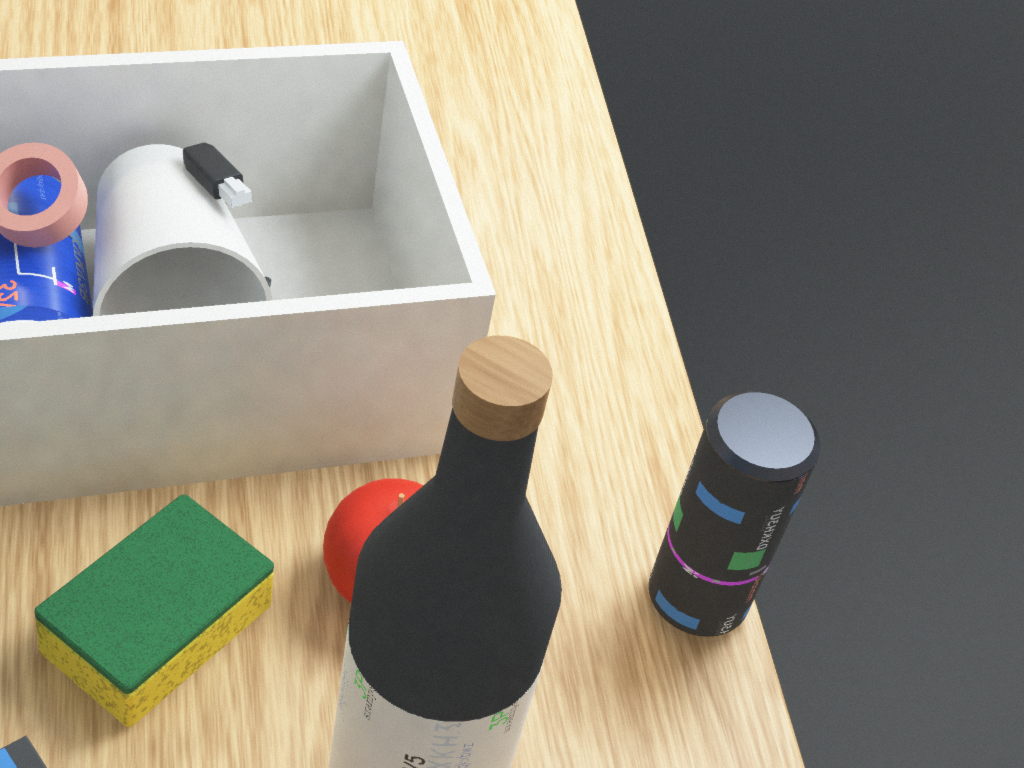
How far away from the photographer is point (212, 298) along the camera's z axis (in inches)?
35.37

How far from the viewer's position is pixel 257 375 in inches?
31.35

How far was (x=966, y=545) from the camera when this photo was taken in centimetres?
204.1

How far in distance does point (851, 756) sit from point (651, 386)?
1008 millimetres

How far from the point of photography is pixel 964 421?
7.165ft

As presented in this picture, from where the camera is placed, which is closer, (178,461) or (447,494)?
(447,494)

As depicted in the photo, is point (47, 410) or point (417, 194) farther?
point (417, 194)

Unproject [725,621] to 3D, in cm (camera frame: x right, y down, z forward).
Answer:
(10.6, 11.8, 81.7)

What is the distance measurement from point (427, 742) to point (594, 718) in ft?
0.62

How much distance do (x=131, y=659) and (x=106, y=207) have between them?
0.26m

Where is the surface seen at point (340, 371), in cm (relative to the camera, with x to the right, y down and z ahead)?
(-8.4, -0.6, 81.1)

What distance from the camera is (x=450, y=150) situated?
1.05 m

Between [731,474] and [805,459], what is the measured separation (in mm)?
34

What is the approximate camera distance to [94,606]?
747 mm

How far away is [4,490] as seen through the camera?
81.0cm

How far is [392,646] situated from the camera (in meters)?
0.58

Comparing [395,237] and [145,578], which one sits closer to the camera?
[145,578]
